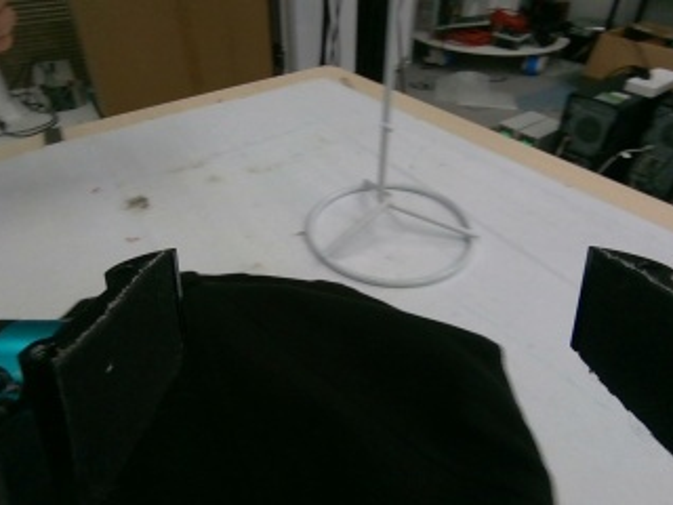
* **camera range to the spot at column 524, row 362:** 28 centimeters
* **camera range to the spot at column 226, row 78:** 188 centimeters
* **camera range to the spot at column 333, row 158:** 48 centimeters
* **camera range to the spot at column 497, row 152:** 50 centimeters
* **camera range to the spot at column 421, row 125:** 54 centimeters
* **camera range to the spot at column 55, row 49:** 212 centimeters
